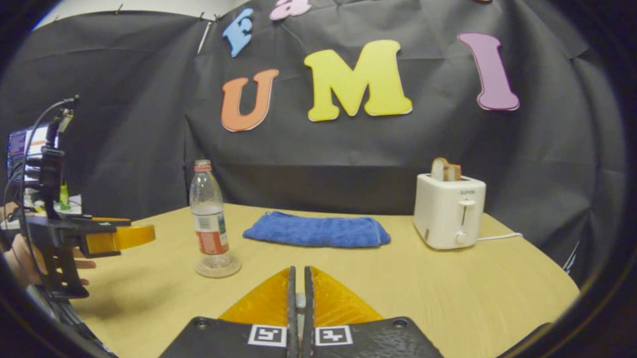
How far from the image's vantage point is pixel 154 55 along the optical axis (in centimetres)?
93.6

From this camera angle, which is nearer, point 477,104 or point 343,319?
point 343,319

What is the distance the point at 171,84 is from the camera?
1092mm

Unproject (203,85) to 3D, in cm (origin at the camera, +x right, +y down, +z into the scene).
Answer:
(-70.1, -67.9, 114.6)

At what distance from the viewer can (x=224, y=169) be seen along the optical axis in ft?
3.490

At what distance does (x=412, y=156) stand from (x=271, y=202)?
61.8 centimetres

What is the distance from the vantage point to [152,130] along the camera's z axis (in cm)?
103.3

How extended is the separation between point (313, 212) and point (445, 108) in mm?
650

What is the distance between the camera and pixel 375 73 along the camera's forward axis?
67.8 cm

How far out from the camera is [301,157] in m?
0.850

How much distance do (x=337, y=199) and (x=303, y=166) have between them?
19.4 cm

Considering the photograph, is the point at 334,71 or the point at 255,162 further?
the point at 255,162

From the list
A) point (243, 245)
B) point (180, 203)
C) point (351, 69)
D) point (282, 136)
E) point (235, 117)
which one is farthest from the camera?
point (180, 203)

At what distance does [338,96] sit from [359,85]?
91 mm

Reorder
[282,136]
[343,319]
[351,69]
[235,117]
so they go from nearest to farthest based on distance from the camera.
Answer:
1. [343,319]
2. [351,69]
3. [282,136]
4. [235,117]

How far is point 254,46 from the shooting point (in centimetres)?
96.4

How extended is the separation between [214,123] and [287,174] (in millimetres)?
580

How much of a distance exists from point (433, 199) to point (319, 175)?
45.9 centimetres

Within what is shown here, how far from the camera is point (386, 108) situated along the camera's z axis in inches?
26.76

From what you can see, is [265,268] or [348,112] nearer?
[265,268]

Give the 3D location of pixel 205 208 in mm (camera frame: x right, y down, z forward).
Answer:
(-193, 56, 343)

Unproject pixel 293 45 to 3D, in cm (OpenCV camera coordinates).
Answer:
(-9.8, -69.9, 84.6)

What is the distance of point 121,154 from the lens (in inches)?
34.04
